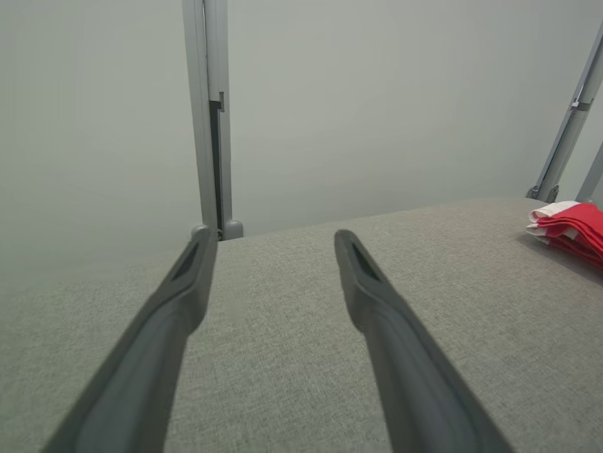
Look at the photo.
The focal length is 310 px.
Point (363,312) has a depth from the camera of 8 centimetres.
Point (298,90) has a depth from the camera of 58 centimetres.
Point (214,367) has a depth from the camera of 21 centimetres.
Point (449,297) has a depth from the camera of 29 centimetres.
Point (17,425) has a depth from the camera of 17 centimetres.
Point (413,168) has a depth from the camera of 79 centimetres.
